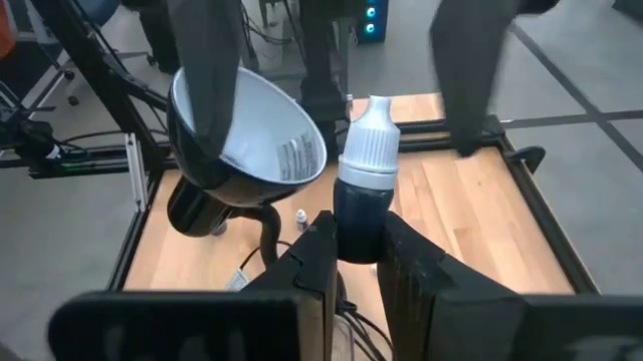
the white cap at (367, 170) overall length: 3 cm
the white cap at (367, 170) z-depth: 9 cm
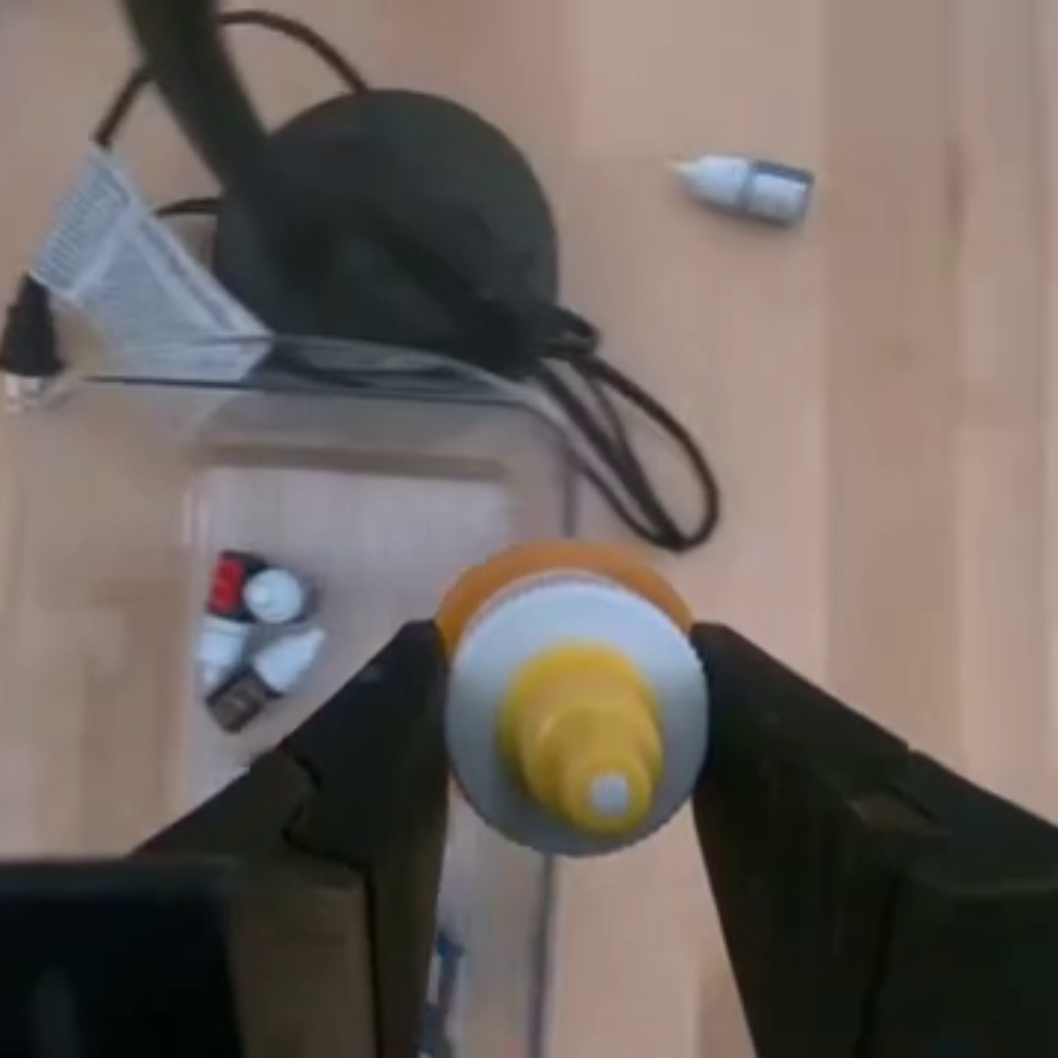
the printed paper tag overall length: 8 cm
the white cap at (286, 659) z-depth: 35 cm
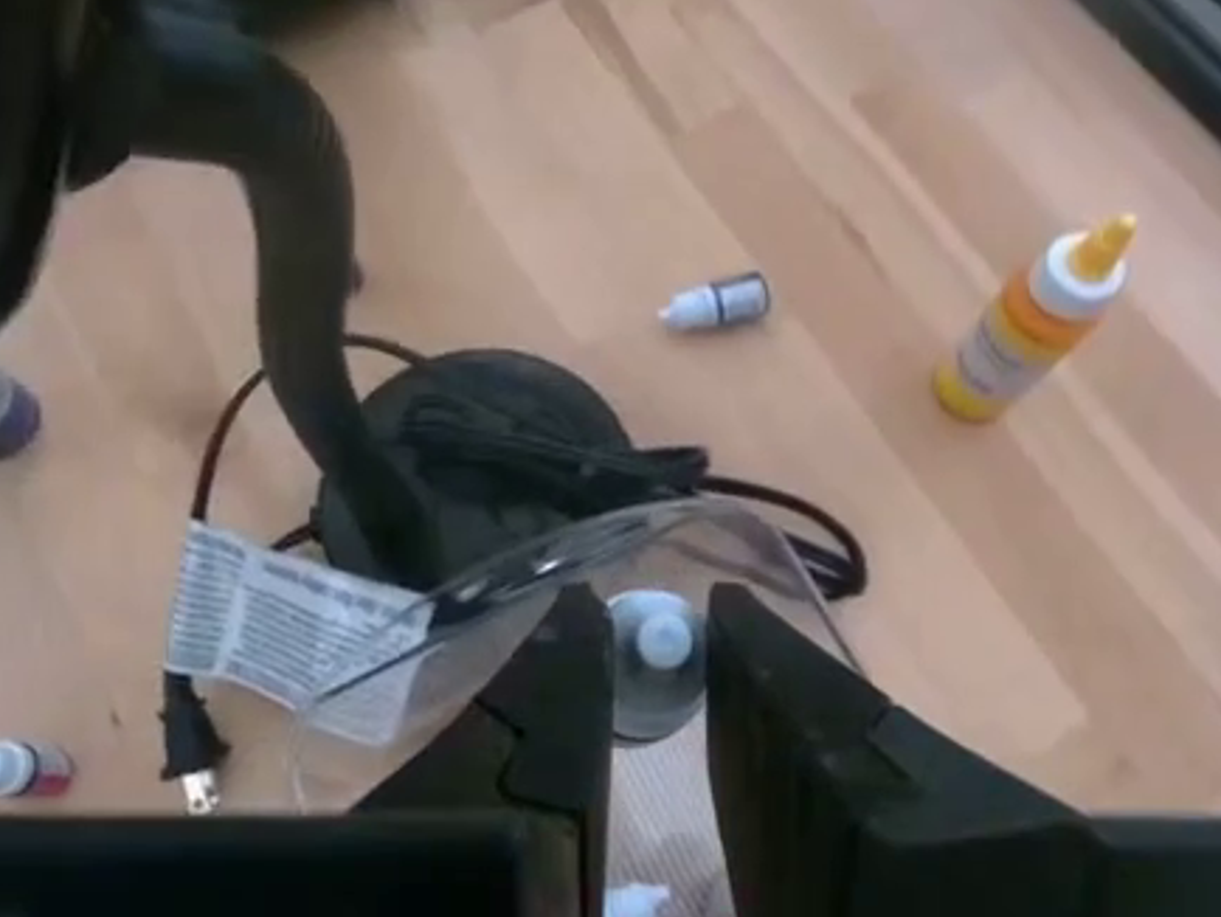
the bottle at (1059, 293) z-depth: 31 cm
